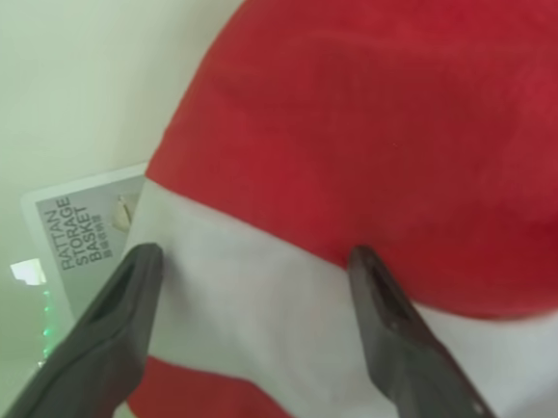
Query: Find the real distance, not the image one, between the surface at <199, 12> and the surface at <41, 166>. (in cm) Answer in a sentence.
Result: The vector from the surface at <199, 12> to the surface at <41, 166> has a length of 6.5 cm.
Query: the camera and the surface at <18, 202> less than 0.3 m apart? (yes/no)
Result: Yes
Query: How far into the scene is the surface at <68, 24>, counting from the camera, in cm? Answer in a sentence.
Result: In camera coordinates, the surface at <68, 24> has a depth of 12.9 cm.
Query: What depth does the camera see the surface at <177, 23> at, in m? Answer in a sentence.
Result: The camera is separated from the surface at <177, 23> by 0.139 m.
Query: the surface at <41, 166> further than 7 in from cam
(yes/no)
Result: No
